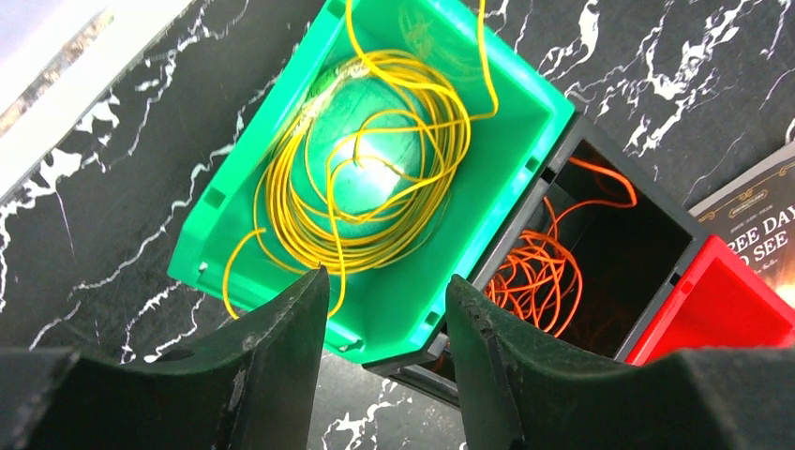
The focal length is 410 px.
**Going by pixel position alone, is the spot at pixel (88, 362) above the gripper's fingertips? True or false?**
False.

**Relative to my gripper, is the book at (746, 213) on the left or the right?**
right

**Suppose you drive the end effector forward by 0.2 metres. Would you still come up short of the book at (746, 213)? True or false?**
False.

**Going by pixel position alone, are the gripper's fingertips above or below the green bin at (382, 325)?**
Above.

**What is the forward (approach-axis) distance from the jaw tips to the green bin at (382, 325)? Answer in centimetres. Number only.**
1.8

